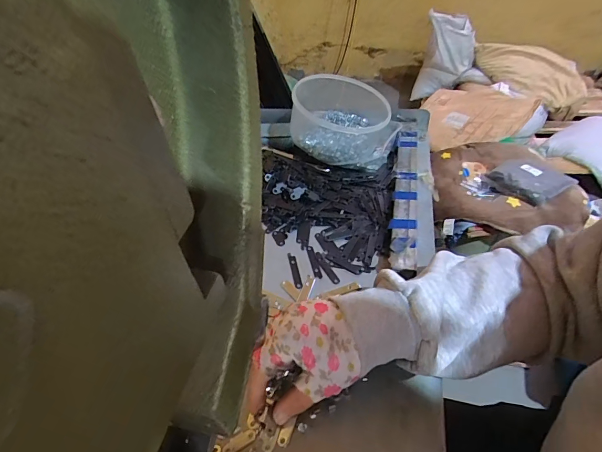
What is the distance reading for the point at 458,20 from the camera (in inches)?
81.97

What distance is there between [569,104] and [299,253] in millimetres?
2074

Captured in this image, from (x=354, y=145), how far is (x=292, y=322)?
0.35 meters

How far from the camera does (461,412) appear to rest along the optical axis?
1.608ft

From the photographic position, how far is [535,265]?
0.33 m

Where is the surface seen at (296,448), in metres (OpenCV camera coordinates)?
(-0.004, 0.182, 0.310)

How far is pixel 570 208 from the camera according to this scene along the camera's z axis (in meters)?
0.90

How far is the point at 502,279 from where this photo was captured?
323 mm

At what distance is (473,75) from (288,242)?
2044 mm

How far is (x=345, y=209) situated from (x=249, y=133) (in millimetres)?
372

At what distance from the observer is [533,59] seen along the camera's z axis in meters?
1.91

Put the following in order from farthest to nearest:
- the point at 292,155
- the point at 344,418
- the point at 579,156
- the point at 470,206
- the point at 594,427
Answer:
1. the point at 579,156
2. the point at 470,206
3. the point at 292,155
4. the point at 344,418
5. the point at 594,427

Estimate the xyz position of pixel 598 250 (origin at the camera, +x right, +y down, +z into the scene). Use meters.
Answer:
(0.237, 0.020, 0.301)

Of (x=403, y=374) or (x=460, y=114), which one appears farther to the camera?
(x=460, y=114)

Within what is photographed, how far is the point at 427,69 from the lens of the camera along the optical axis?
7.220ft

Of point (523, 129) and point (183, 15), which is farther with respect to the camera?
point (523, 129)

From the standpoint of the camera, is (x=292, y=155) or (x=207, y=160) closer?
(x=207, y=160)

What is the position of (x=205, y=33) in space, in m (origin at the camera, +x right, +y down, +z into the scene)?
(-0.034, -0.069, 0.135)

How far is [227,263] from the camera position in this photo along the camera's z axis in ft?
0.51

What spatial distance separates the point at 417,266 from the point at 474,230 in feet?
1.90

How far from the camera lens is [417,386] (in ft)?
1.10

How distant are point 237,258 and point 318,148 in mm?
437

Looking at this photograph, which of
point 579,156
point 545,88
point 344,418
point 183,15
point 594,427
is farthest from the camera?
point 545,88
